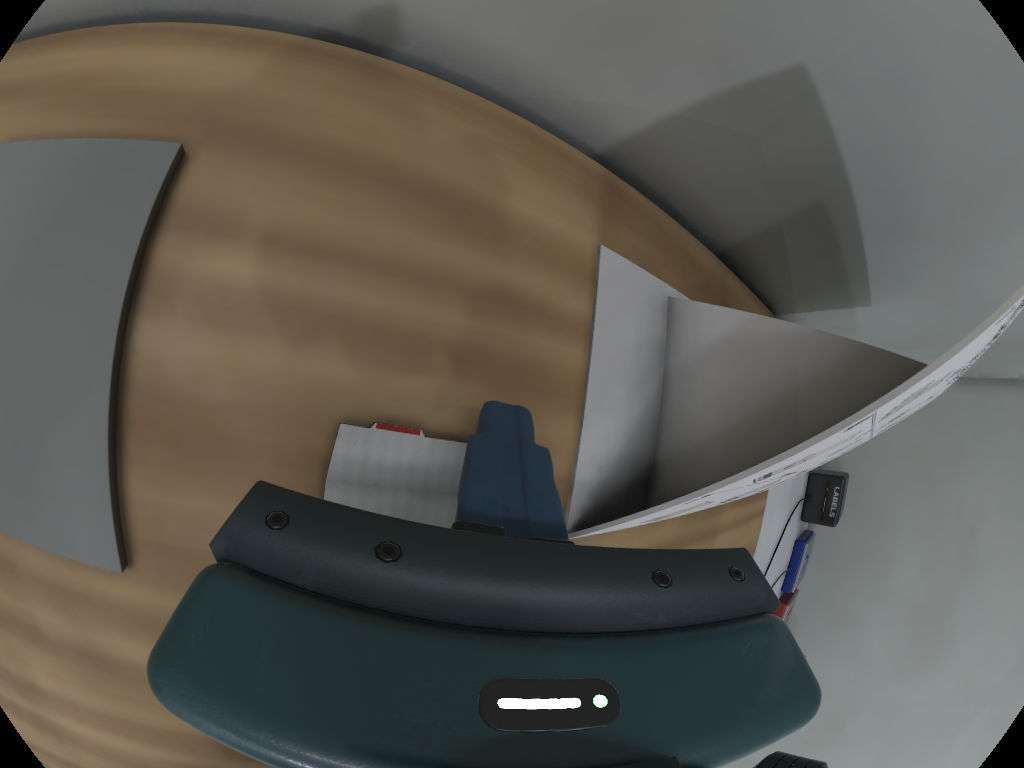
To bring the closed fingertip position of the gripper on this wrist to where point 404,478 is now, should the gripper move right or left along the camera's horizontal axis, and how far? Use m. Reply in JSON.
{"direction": "left", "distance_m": 0.045}

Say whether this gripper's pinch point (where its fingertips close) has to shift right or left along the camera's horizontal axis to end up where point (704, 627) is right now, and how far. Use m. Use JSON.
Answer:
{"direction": "right", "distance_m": 0.039}

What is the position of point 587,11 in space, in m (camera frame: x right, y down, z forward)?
(0.039, -0.192, 0.114)

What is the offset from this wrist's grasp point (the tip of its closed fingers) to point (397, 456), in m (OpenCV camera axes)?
(-0.048, 0.016, 0.005)

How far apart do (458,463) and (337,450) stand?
5.9 cm

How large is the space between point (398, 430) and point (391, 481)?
0.078 ft

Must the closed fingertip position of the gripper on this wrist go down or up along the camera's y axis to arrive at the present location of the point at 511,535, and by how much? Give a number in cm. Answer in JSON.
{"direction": "down", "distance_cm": 1.9}

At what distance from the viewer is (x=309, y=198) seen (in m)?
0.13

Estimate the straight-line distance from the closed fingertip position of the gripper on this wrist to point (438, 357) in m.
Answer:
0.05

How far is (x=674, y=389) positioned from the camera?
256mm

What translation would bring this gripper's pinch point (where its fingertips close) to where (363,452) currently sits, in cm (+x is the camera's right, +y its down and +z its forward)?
(-6.1, 1.3, -0.4)

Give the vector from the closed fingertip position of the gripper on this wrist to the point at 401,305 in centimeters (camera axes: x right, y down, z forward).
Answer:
(-4.7, -5.3, 0.8)

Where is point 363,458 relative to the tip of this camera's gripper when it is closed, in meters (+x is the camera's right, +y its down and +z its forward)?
(-0.061, 0.016, -0.004)

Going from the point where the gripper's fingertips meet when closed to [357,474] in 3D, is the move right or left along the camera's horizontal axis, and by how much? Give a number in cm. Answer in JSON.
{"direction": "left", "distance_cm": 6.4}

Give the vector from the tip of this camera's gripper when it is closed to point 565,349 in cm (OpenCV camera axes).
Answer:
(3.6, -3.7, 6.2)

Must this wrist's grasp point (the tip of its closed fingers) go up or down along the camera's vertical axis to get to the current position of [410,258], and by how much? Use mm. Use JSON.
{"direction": "up", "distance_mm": 76}

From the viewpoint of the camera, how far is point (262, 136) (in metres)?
0.12

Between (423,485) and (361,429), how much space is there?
0.131 ft

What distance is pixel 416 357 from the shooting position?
0.540ft

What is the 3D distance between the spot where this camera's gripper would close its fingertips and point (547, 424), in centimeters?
6.1
